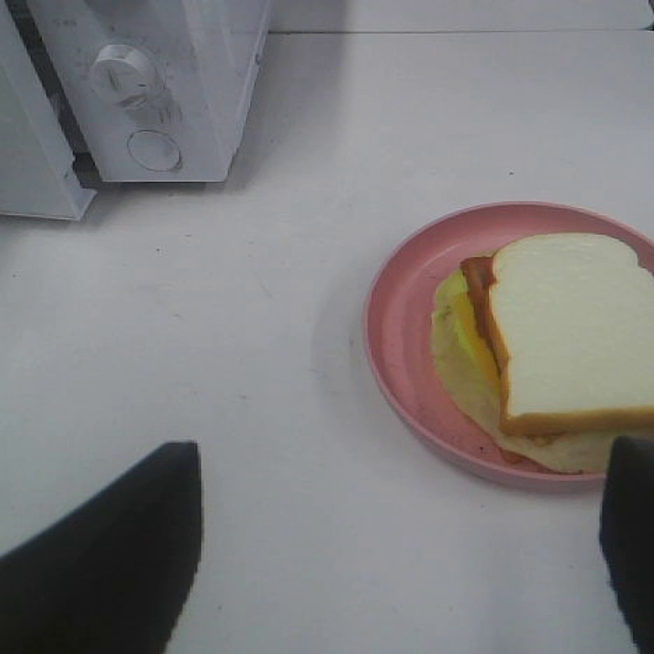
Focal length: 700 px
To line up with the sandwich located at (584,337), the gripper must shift right.
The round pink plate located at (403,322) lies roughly 32.3 cm from the fingertips.
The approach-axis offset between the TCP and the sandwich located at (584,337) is 24.6 cm.
